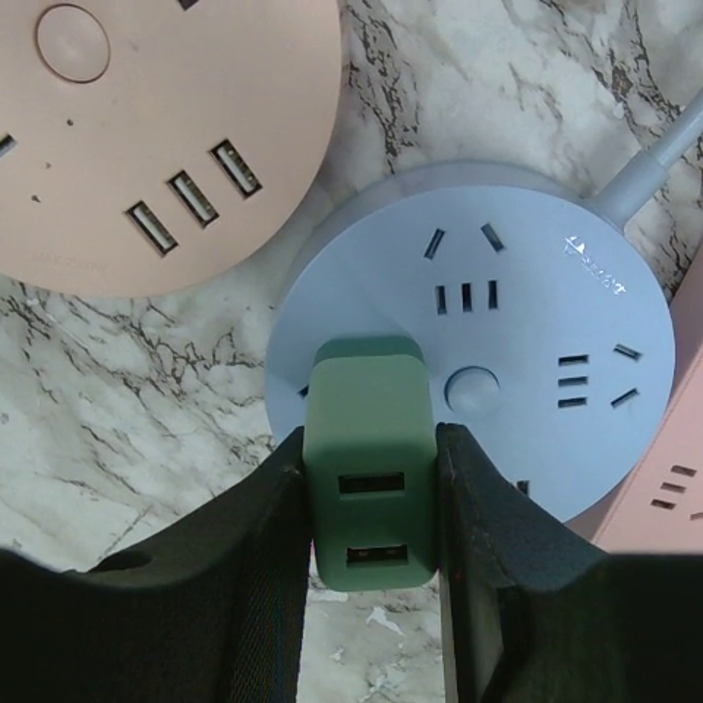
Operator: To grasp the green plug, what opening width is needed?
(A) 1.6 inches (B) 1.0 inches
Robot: B
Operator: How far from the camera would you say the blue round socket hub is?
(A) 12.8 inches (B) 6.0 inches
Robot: B
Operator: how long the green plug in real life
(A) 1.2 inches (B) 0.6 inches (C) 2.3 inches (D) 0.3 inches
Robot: C
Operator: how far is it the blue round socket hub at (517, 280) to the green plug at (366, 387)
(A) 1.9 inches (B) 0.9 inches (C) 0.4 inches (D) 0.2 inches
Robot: A
